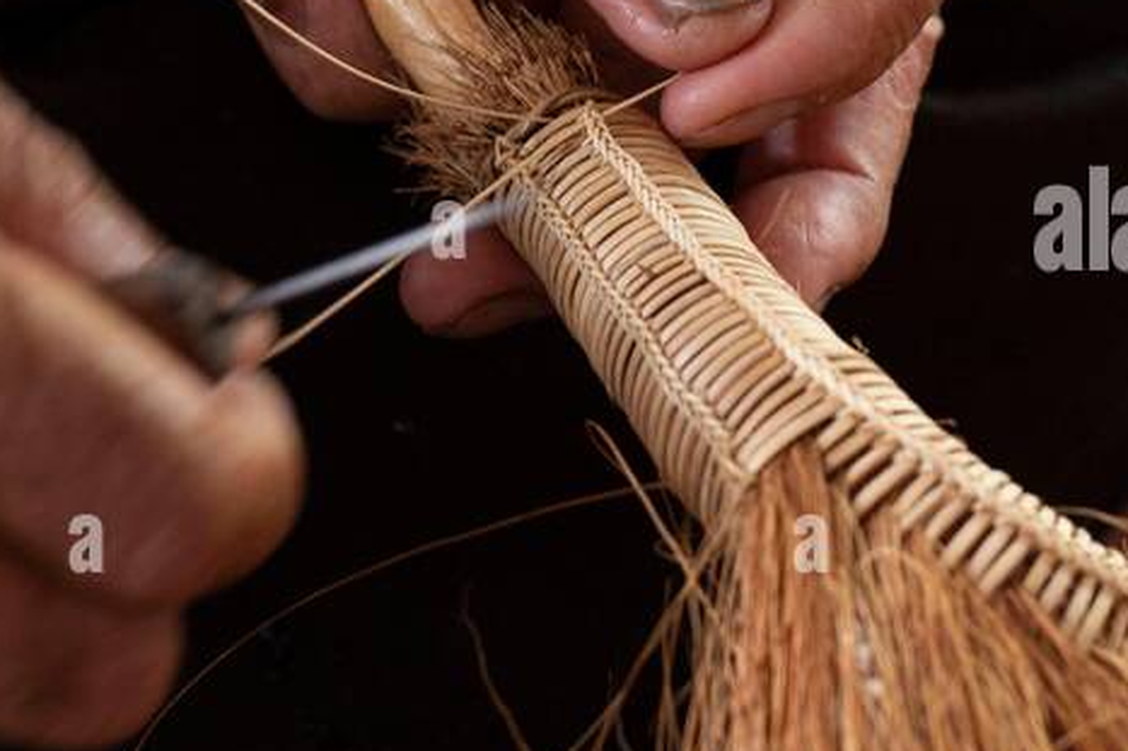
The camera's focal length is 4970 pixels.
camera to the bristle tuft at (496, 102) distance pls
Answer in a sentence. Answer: The camera's distance to the bristle tuft at (496, 102) comes out to 0.777 metres.
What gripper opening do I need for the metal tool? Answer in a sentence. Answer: Width-wise, the metal tool comes in at 0.005 metres.
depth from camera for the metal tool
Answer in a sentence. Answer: The metal tool appears at a camera distance of 0.759 metres.
